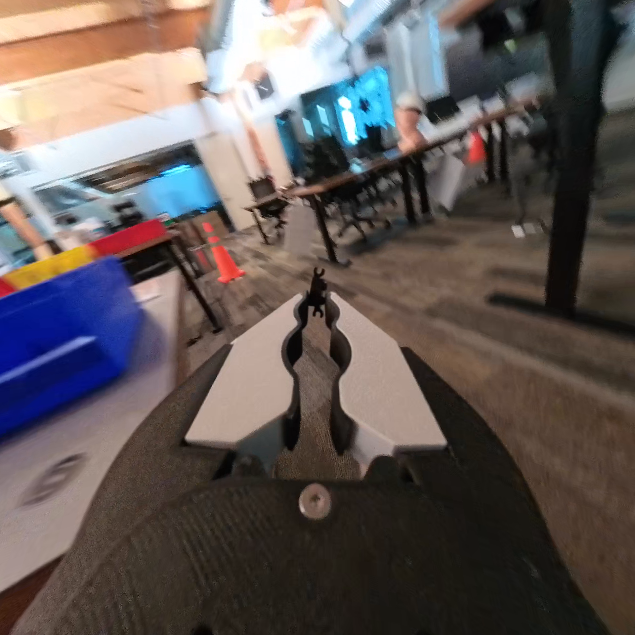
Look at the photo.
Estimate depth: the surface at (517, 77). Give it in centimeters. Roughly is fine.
399

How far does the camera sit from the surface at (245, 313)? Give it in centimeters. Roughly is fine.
224

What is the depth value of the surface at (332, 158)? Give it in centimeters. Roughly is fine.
227

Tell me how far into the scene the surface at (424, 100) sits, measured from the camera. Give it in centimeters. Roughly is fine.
263

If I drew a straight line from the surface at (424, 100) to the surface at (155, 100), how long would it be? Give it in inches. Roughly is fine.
198

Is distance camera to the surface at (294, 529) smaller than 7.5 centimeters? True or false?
true

